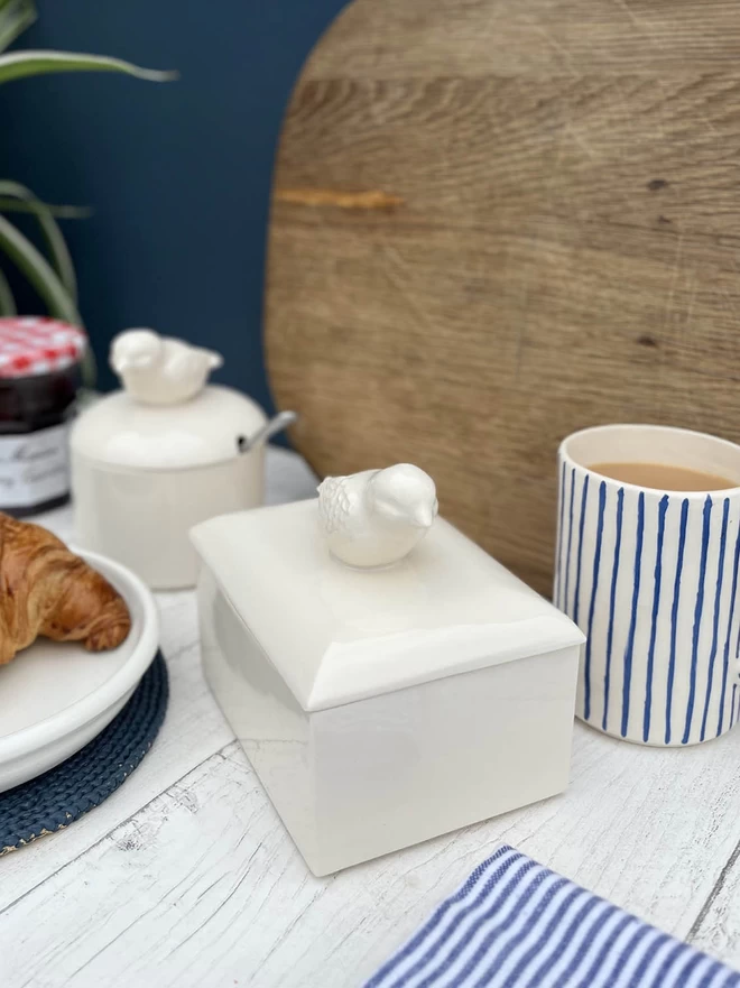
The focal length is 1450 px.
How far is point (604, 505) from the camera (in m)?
0.57
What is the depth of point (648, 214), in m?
0.63
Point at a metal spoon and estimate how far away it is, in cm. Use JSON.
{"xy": [267, 431], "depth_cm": 72.3}
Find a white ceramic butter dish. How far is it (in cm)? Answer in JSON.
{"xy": [380, 668], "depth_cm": 52.4}
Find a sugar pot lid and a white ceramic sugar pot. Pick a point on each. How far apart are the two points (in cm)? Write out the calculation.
Sugar pot lid: at (169, 411), depth ≈ 72.2 cm
White ceramic sugar pot: at (164, 458), depth ≈ 70.2 cm
Gap in the image plane ≈ 2.4 cm
Depth gap = 72.2 - 70.2 = 2.0 cm
Distance = √(gap in the image plane² + depth gap²) = √(2.4² + 2.0²) = 3.1 cm
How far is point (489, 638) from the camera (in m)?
0.54
